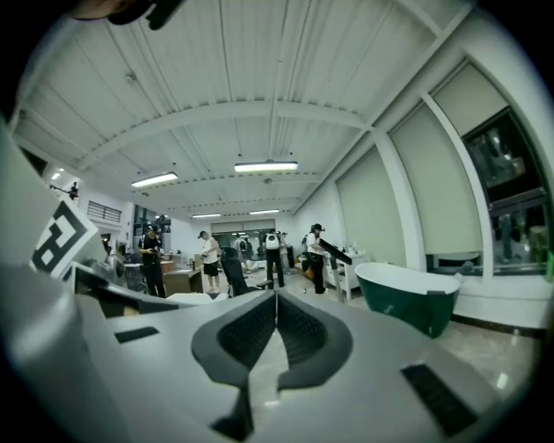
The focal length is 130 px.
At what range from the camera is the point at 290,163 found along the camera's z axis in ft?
7.788

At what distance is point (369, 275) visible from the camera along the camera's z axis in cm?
149.7

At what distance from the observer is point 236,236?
460.5 cm

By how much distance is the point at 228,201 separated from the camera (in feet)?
15.177

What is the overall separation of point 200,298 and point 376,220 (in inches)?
115.70

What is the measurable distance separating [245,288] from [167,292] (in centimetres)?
150.7

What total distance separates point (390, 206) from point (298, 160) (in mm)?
2066

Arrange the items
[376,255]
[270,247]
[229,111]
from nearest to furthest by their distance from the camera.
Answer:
1. [229,111]
2. [376,255]
3. [270,247]

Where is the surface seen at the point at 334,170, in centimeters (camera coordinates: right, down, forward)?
(141.2, -126.6, 299.3)

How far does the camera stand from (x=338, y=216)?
3.044m

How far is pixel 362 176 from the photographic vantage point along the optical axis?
2.303 m

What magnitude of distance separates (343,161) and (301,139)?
3.726 feet

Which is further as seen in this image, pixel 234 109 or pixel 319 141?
pixel 319 141

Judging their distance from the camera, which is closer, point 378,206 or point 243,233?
point 378,206

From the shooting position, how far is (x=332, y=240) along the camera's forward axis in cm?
334.0

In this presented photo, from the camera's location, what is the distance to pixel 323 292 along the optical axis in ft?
8.246

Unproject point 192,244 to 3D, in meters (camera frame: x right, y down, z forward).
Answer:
(-3.077, 0.842, 4.314)

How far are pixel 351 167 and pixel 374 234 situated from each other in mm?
1514

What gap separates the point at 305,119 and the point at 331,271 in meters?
2.575

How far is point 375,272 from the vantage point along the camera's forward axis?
4.970 feet

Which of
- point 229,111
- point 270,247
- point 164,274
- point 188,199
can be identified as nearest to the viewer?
point 229,111

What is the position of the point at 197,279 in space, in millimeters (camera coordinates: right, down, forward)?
(-1694, 1242, 2450)

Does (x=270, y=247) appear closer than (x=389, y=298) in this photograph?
No
